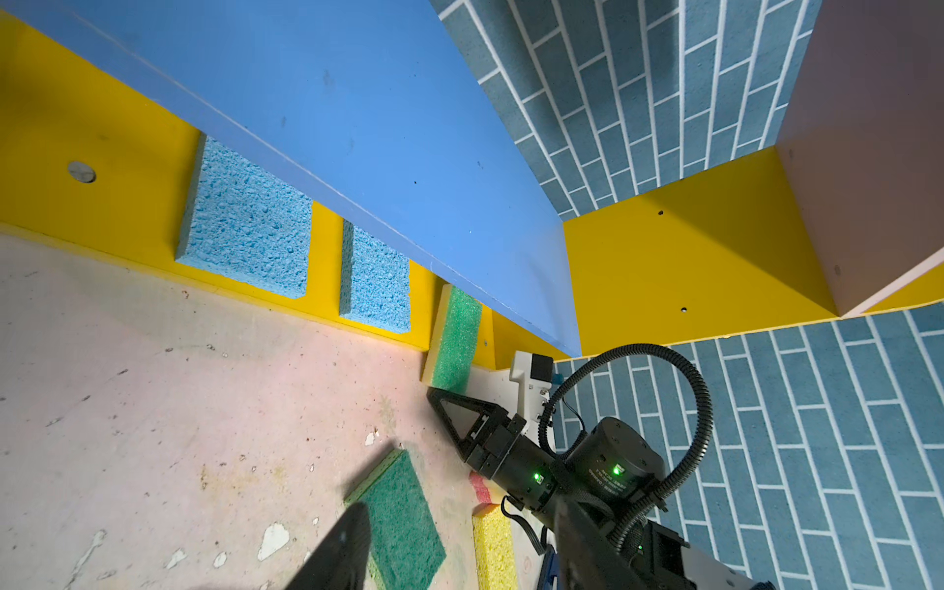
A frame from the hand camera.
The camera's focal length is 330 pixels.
(1) If the photo is rotated 180 degrees, on which side of the light blue sponge seen at (x=247, y=216) does the light green sponge seen at (x=454, y=340) appear, right or left?
Solution: Left
(2) If each half of the frame held a separate inventory, which half's inventory, right or left, would be missing the light blue sponge seen at (x=247, y=216)?
Solution: Right
(3) If the photo is rotated 90 degrees clockwise, which ends up farther right: the green-backed sponge seen at (x=408, y=554) or the light blue sponge seen at (x=247, y=216)?
Solution: The light blue sponge
(4) Suppose the light green sponge seen at (x=454, y=340) and the light blue sponge seen at (x=247, y=216) were aligned directly in front of the lens, one behind the other. Which would be hidden, the light green sponge seen at (x=454, y=340) or the light blue sponge seen at (x=247, y=216)?
Solution: The light green sponge
(5) If a cord tied at the lens exactly reached the light green sponge seen at (x=454, y=340), would it be too short for the light blue sponge seen at (x=247, y=216)?
Solution: No
